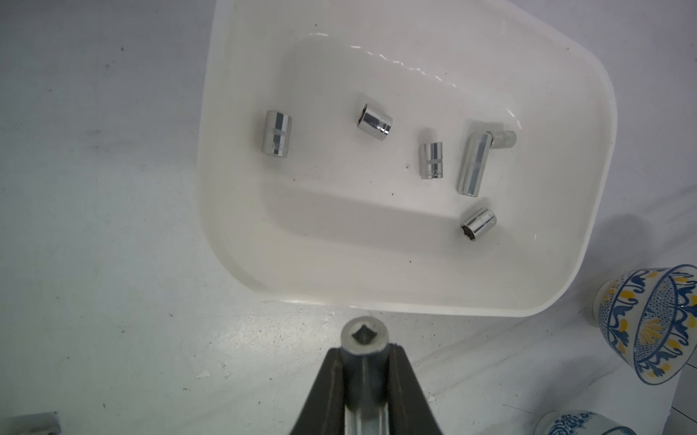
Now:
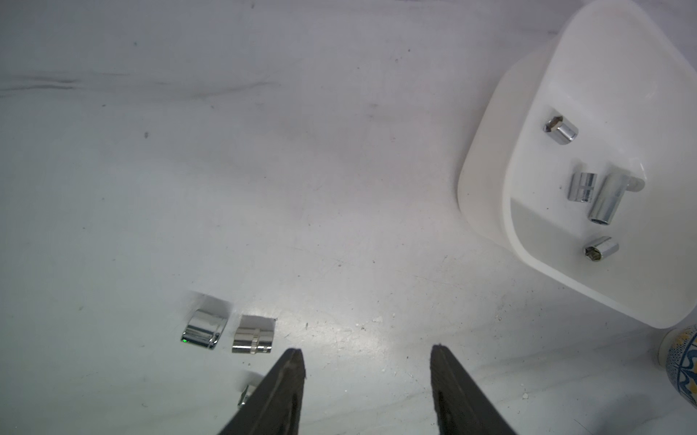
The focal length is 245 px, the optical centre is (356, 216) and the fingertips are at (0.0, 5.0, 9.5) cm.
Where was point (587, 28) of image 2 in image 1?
out of view
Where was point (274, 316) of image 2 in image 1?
[53, 409]
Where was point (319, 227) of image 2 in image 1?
[74, 297]
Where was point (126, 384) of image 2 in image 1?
out of view
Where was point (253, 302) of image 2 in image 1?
[16, 403]
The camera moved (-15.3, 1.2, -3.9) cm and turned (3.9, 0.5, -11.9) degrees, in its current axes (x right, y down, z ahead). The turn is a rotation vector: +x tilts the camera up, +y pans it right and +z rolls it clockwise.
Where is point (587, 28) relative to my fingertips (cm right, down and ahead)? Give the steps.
In image 1: out of view, so can't triangulate
Estimated depth ≈ 15.9 cm
Right of the camera ≈ 15.1 cm
Down from the camera ≈ -11.6 cm
From the fingertips = (right, down, depth) - fingertips = (15.1, -11.6, 15.9) - (0.0, 5.0, 9.5) = (15.1, -16.6, 6.4) cm
Between the fingers? no
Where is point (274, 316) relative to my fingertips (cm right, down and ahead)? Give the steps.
In image 1: (53, 409)
Lens distortion: small
Without the rotation = (53, 409) rotated by (-3.9, -0.5, 11.9) degrees = (-5, 367)
Parallax in x = -5 - 274 = -279 px
Pixels from centre = -5 - 356 = -361 px
Depth = (focal length * move right - pixels from centre * move ahead) / parallax = (245 * (-15.3) - (-361) * (-3.9)) / (-279) = (-3748.5 - 1407.9) / (-279) = -5156.4 / (-279) = 18.5 cm
Right of the camera ≈ -6.2 cm
Down from the camera ≈ 7.1 cm
From the fingertips = (right, down, depth) - fingertips = (-6.2, 7.1, 18.5) - (0.0, 5.0, 9.5) = (-6.2, 2.1, 9.0) cm
Between the fingers? no
